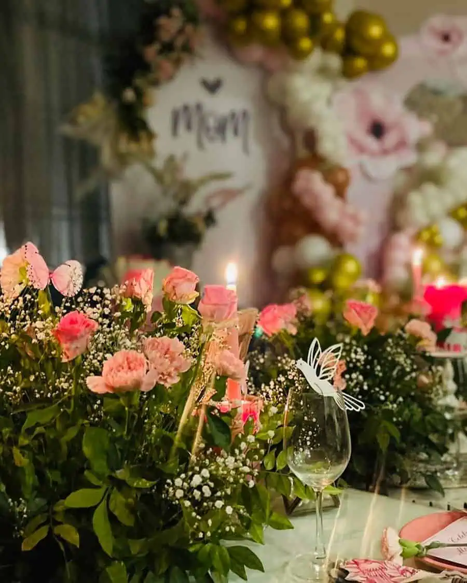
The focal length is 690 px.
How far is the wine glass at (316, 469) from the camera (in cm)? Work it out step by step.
Endpoints: (316, 392), (316, 582)
Physical span ~ 21.7 cm
Apparent span = 582 - 392 = 190 px
Distance = focal length * physical span / apparent span = 690 * 21.7 / 190 = 78.8 cm
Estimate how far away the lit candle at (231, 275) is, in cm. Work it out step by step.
Endpoints: (231, 262), (231, 290)
Physical span ~ 4.1 cm
Apparent span = 290 - 262 = 28 px
Distance = focal length * physical span / apparent span = 690 * 4.1 / 28 = 101.0 cm
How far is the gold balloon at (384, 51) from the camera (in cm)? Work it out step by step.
Endpoints: (395, 38), (373, 71)
Physical span ~ 15.9 cm
Apparent span = sqrt((395 - 373)**2 + (71 - 38)**2) = 40 px
Distance = focal length * physical span / apparent span = 690 * 15.9 / 40 = 274.3 cm
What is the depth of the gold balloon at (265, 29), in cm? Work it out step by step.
Endpoints: (266, 10), (266, 44)
Physical span ~ 13.0 cm
Apparent span = 44 - 10 = 34 px
Distance = focal length * physical span / apparent span = 690 * 13.0 / 34 = 263.8 cm
